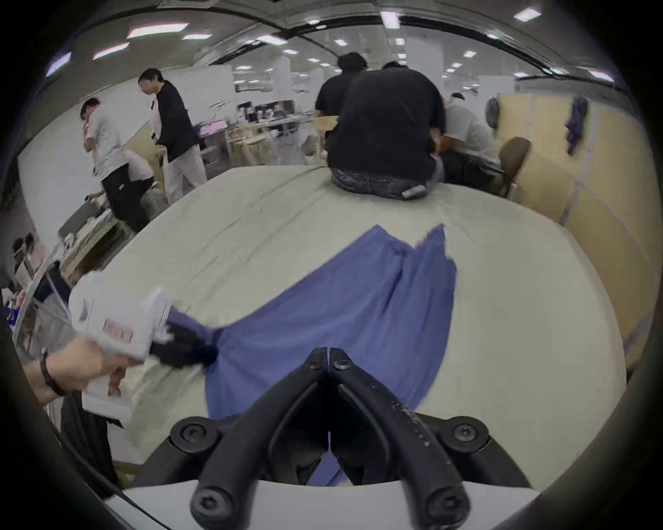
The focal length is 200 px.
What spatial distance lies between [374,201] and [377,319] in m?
0.394

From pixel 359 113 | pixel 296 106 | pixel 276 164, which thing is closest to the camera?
pixel 359 113

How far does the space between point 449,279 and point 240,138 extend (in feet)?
11.825

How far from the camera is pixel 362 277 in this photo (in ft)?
1.176

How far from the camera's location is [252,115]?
461.2cm

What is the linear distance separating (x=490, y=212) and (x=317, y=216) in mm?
591

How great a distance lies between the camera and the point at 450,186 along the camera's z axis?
0.660m

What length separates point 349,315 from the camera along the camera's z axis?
11.95 inches

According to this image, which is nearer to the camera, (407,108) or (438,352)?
(438,352)

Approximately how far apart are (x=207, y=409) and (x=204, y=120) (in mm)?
5722

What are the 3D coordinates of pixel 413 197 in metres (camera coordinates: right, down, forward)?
(0.265, -0.222, 0.575)

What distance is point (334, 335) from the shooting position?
28.0cm

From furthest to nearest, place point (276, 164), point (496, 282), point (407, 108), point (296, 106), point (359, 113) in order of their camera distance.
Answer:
point (296, 106) > point (276, 164) > point (359, 113) > point (407, 108) > point (496, 282)

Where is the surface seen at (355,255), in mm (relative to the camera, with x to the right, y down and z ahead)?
(47, -20, 398)

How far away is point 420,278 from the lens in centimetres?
34.2

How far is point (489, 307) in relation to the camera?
0.928 ft

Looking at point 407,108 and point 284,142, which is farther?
point 284,142

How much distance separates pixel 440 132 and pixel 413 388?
2.804ft

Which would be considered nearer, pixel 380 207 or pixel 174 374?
pixel 174 374

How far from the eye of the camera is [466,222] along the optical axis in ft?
1.558

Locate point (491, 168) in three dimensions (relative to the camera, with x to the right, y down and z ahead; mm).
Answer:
(985, -597, 842)

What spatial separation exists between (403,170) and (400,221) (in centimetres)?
18.3

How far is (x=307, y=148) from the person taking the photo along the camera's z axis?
175.2 cm
